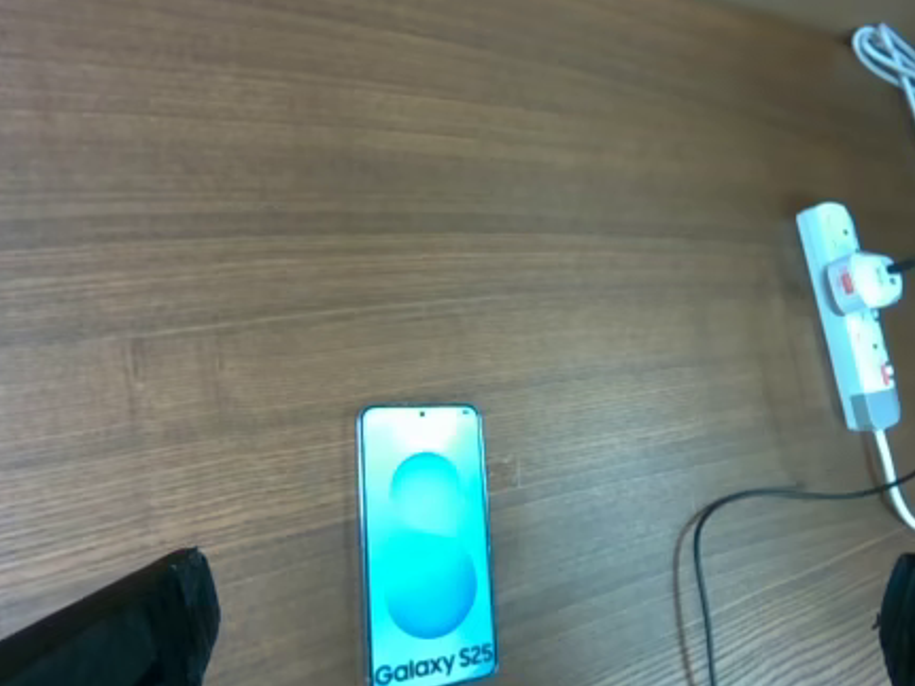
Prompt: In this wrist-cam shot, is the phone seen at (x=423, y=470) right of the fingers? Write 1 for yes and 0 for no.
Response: 0

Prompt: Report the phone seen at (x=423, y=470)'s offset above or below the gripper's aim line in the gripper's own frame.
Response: Shift 15.1 centimetres down.

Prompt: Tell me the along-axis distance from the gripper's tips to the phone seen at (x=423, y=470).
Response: Close to 23.0 centimetres.

